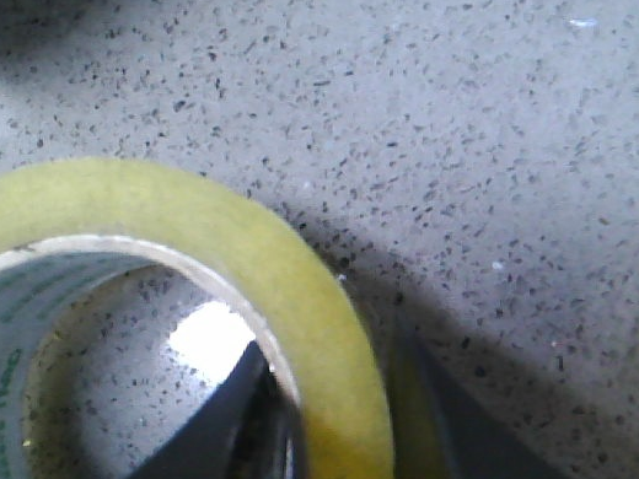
The range from the camera to the surface at (43, 200) is 100 millimetres.
The distance from the camera to the surface at (635, 147) is 162 millimetres.
Measured from the camera, the surface at (270, 243) is 100 millimetres away.
The nearer to the camera, of the surface at (623, 421) and the surface at (301, 59), is the surface at (623, 421).
The camera's distance to the surface at (59, 445) comes out to 167 millimetres.
